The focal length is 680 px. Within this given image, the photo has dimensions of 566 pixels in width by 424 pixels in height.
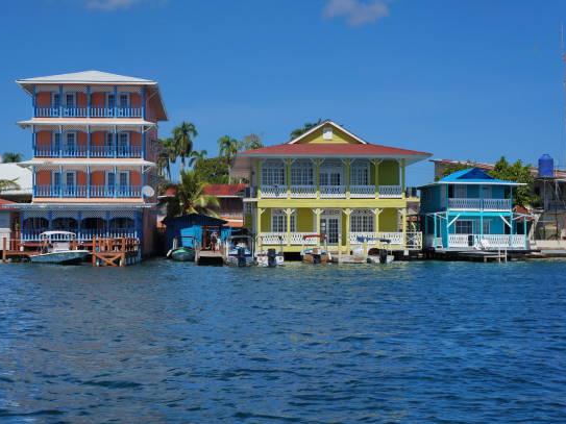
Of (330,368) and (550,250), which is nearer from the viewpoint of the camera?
(330,368)

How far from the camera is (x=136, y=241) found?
150ft

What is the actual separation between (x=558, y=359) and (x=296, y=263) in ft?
91.7

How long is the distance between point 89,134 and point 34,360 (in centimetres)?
3395

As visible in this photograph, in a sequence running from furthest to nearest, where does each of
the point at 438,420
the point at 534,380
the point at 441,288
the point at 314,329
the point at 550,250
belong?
the point at 550,250 > the point at 441,288 > the point at 314,329 > the point at 534,380 > the point at 438,420

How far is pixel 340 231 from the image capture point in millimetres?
45652

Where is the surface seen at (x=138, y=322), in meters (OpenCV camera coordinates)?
(-4.26, 3.25, 19.95)

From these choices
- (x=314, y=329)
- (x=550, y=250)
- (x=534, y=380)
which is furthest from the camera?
(x=550, y=250)

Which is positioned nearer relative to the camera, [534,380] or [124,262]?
[534,380]

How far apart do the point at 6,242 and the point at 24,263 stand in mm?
4508

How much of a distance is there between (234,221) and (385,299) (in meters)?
41.7

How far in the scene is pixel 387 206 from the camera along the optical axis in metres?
44.6

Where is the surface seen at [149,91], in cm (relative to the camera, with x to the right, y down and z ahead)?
(-950, -861, 4831)

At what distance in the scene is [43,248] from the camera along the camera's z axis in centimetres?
4344

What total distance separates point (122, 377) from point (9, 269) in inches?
1084

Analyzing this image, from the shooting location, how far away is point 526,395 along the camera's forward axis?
12690mm

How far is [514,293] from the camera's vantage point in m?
28.2

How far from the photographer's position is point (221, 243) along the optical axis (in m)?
46.2

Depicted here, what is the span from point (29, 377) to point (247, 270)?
25.4 m

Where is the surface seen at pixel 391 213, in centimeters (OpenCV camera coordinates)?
(743, 7, 4688)

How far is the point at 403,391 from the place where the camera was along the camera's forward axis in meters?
12.9

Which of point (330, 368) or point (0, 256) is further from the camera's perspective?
point (0, 256)

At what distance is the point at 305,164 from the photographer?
151 ft
